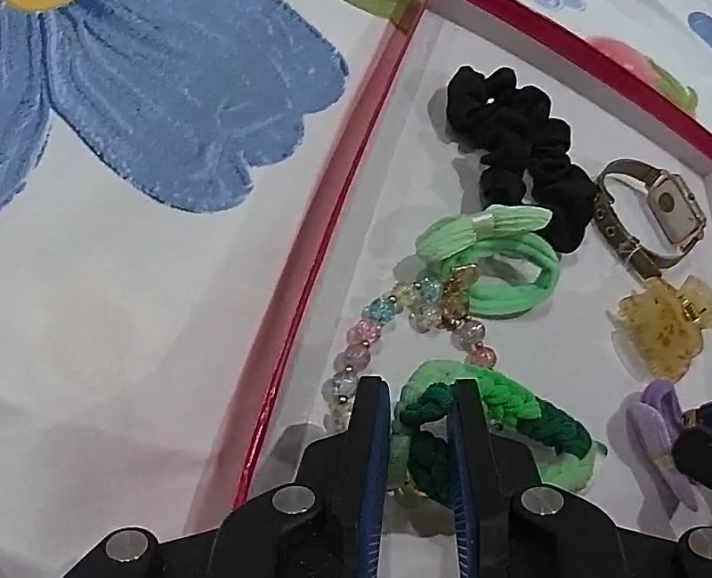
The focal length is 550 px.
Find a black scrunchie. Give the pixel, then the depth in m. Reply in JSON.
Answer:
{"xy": [515, 142], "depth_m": 0.199}

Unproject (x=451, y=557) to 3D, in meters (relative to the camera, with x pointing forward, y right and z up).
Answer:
(0.139, 0.025, -0.076)

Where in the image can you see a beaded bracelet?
[373,333]

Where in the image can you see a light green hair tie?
[497,262]

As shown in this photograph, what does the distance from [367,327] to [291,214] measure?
0.04m

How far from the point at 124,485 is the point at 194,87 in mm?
121

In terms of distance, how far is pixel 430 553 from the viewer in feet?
0.45

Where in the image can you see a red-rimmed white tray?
(346, 204)

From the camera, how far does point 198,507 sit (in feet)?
0.40

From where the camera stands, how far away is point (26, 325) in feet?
0.38

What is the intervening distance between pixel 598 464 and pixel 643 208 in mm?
141

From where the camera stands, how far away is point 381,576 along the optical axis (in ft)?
0.42

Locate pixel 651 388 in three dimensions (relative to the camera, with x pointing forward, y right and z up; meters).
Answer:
(0.182, 0.109, -0.039)

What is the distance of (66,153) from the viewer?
13.8cm

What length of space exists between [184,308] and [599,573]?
114 millimetres

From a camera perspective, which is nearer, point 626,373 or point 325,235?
point 325,235

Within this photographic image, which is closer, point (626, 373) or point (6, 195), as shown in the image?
point (6, 195)

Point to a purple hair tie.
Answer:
[653,427]

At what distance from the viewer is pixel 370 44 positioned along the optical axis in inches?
8.26

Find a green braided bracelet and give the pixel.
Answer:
(506, 418)

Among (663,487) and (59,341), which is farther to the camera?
(663,487)

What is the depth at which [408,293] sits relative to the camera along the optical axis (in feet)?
0.56

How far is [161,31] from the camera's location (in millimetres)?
167
